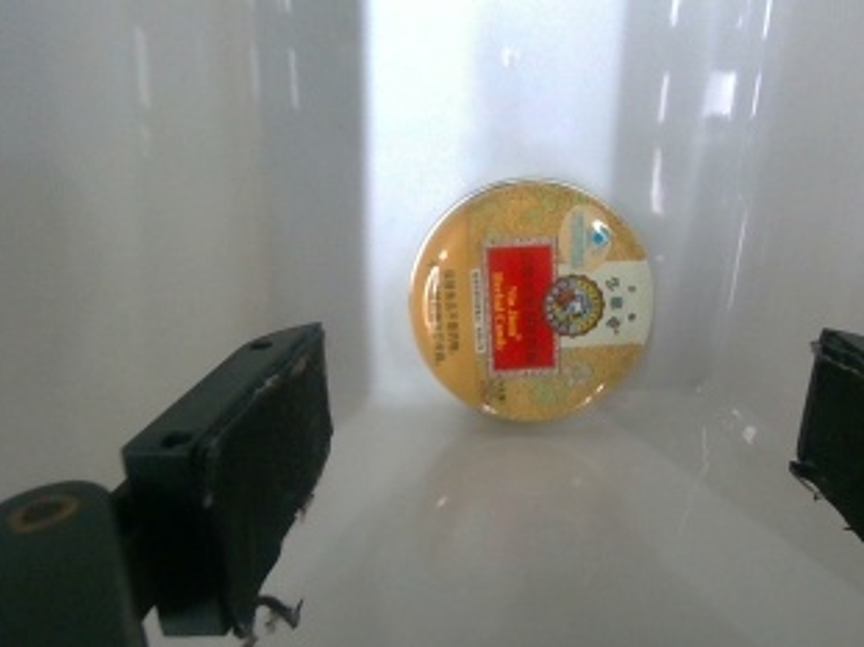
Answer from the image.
- Find the true width of the round golden tin at pixel (529,295).
A. 1.4 inches B. 0.8 inches C. 0.4 inches D. 2.7 inches
- D
- How far into the scene is the round golden tin at pixel (529,295), counting from the camera?
A. 46.3 inches B. 24.4 inches C. 6.8 inches D. 12.9 inches
- C
